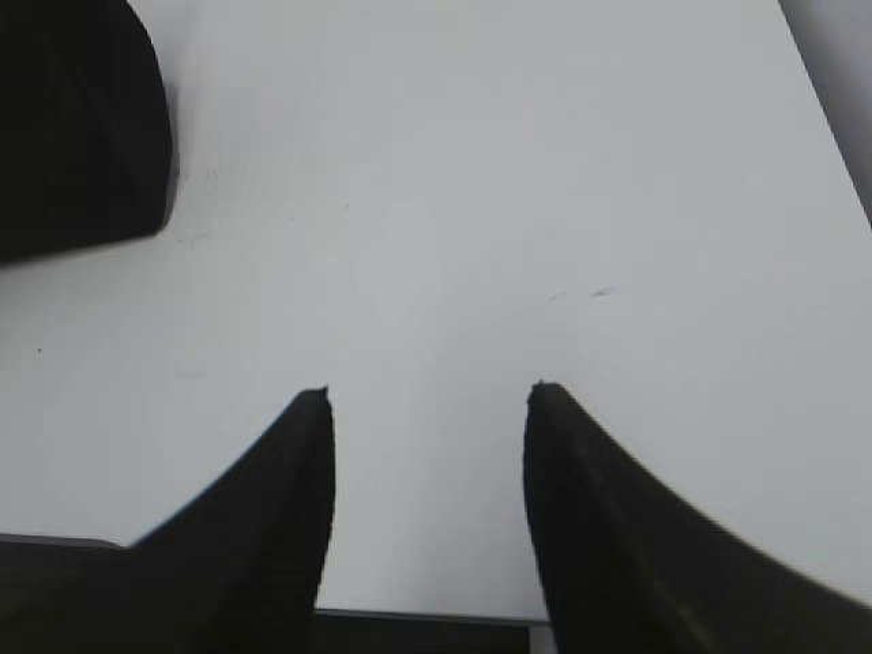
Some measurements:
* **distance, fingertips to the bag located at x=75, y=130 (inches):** 12.2
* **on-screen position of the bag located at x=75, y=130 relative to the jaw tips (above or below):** above
